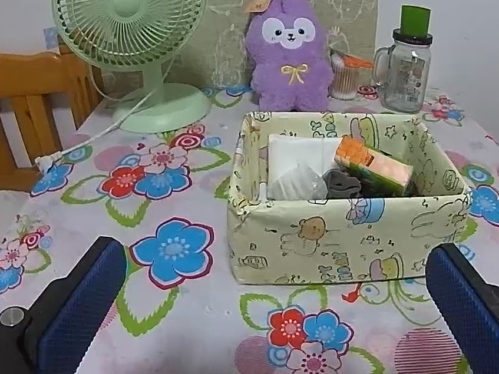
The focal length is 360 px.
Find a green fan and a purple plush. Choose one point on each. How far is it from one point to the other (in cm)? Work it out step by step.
Green fan: at (130, 19), depth ≈ 42.9 cm
Purple plush: at (290, 60), depth ≈ 58.9 cm
Difference across the image ≈ 21.5 cm
Depth difference = 58.9 - 42.9 = 16.0 cm
Straight-line distance = √(difference across the image² + depth difference²) = √(21.5² + 16.0²) = 26.8 cm
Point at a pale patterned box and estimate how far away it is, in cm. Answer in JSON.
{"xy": [345, 237], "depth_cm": 26.7}
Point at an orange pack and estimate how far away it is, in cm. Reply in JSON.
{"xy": [372, 167], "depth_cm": 31.7}
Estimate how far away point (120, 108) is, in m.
0.589
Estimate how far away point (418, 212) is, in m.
0.258
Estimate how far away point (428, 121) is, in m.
0.605
